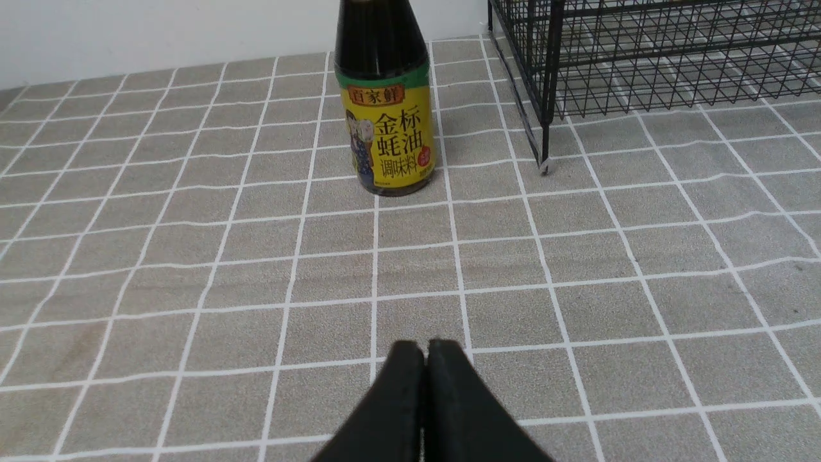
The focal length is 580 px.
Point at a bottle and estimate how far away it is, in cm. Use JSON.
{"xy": [380, 61], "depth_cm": 32.2}
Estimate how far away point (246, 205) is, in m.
0.395
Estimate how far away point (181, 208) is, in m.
0.399
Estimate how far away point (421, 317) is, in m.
0.306
